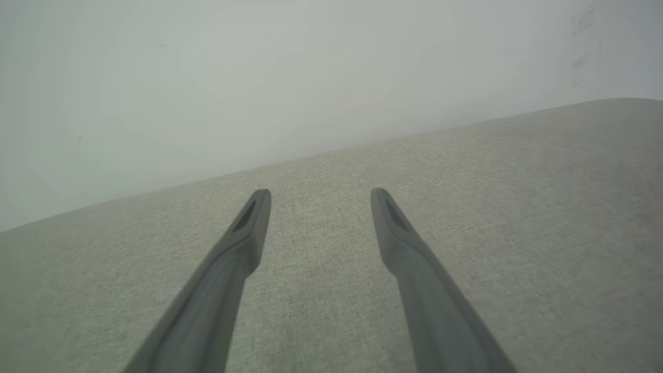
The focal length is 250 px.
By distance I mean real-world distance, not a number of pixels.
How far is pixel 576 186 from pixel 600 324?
0.132 m

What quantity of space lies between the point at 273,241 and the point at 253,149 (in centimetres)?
35.1

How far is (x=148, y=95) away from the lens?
0.432 meters

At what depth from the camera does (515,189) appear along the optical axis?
21.4 cm

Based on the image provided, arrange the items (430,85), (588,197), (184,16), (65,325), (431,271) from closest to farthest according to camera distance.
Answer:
(431,271)
(65,325)
(588,197)
(184,16)
(430,85)

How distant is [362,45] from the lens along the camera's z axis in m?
0.454

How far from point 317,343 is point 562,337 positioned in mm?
122

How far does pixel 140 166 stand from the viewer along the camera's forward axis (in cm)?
49.0

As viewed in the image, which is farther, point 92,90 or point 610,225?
point 92,90

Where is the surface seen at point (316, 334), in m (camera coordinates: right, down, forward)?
(-0.008, 0.085, 0.134)

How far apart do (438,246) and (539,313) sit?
63 mm

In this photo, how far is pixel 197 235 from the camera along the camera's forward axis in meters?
0.218

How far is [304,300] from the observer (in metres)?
0.152

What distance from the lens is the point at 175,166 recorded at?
50.2 cm

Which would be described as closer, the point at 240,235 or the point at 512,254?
the point at 240,235

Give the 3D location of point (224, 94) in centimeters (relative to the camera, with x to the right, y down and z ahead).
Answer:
(-19.4, -15.1, 45.4)

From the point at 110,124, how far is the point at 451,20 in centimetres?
65.6

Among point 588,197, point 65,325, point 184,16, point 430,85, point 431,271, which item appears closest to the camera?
point 431,271

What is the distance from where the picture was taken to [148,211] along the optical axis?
27.2 centimetres

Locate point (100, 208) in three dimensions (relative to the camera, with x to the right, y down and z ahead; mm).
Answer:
(-283, 38, 298)

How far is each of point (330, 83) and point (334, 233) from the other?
1.171ft

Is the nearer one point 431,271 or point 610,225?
point 431,271

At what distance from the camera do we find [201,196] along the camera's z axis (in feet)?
0.928
